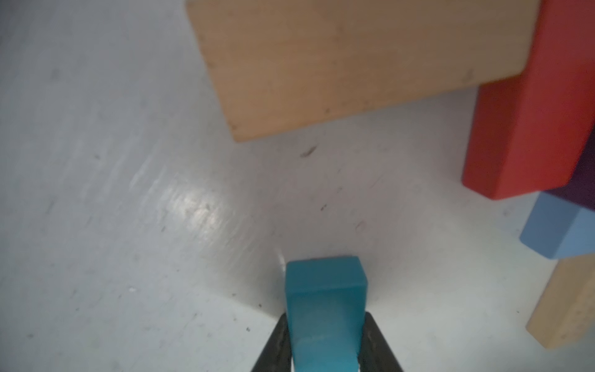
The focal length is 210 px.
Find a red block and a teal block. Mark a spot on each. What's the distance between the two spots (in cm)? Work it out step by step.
Red block: at (534, 118), depth ≈ 5.9 cm
Teal block: at (325, 283), depth ≈ 7.2 cm
Gap across the image ≈ 7.6 cm
Depth gap = 7.2 − 5.9 = 1.3 cm
Total distance = √(gap across the image² + depth gap²) = √(7.6² + 1.3²) = 7.7 cm
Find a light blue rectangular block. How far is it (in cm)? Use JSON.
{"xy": [556, 220], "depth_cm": 8.9}
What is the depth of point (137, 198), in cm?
6.3
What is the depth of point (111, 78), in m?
0.050
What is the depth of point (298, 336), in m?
0.078
